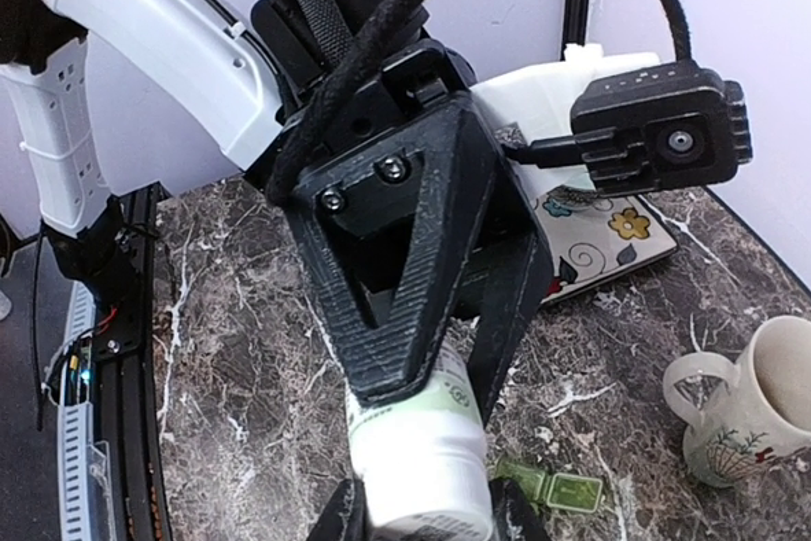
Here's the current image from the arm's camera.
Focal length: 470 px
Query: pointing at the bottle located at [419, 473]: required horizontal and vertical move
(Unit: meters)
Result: Left by 0.002 m, then up by 0.016 m
